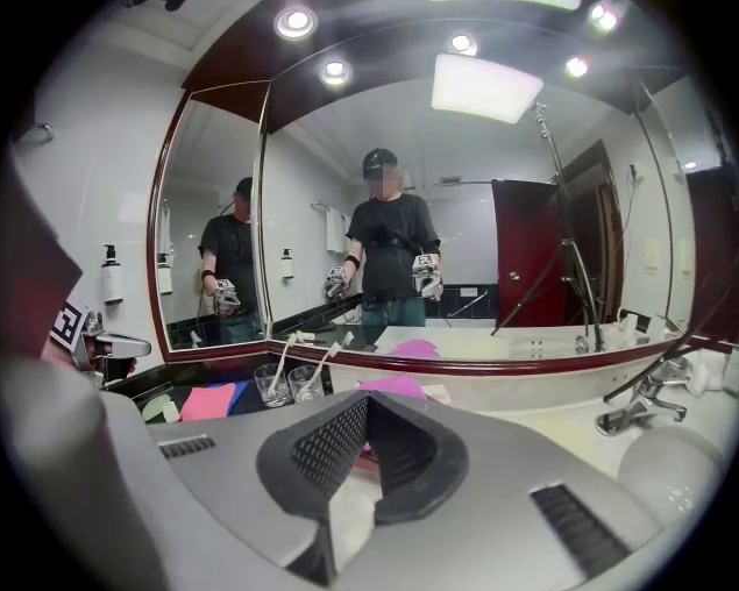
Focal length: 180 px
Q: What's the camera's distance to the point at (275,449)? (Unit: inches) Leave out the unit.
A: 1.6
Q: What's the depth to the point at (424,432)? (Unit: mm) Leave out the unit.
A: 56
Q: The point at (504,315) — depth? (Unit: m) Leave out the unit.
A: 1.327
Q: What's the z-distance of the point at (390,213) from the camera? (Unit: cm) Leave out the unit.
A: 90.7
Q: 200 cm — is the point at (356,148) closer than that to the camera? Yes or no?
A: yes
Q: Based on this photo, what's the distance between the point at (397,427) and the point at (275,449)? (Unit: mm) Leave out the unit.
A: 55
